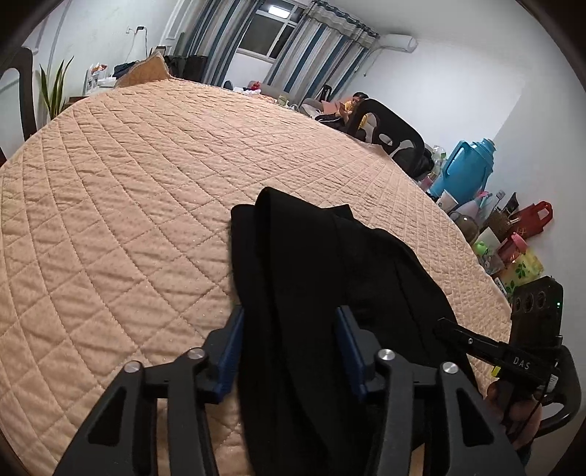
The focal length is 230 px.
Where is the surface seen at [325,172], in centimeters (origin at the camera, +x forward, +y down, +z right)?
(31.4, -11.6, 5.3)

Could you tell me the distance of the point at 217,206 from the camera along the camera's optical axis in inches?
6.57

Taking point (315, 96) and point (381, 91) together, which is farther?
point (315, 96)

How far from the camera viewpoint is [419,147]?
29.72 inches

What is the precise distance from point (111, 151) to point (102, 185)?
2.33 inches

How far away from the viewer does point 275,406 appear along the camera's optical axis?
0.085 meters

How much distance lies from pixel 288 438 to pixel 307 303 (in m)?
0.072

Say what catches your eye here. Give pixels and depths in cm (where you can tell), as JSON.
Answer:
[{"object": "peach quilted table cover", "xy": [128, 205], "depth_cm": 12.6}, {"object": "black pants", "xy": [311, 256], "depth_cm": 13.8}, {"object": "potted plant", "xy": [55, 84]}, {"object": "person", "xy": [353, 108]}, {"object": "blue thermos", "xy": [465, 172], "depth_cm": 58.5}]

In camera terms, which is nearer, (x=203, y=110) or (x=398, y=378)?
(x=398, y=378)

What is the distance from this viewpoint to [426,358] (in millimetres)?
137

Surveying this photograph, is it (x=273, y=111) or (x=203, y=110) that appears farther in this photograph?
(x=273, y=111)

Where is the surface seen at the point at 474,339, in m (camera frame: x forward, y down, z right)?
(0.134, 0.075, 0.159)

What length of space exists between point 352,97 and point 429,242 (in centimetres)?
239.3

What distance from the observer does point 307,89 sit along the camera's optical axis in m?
3.233

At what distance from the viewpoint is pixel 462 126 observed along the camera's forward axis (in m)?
1.548

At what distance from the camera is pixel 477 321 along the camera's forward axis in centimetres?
25.1

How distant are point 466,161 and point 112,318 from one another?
945mm

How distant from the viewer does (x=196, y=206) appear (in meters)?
0.157
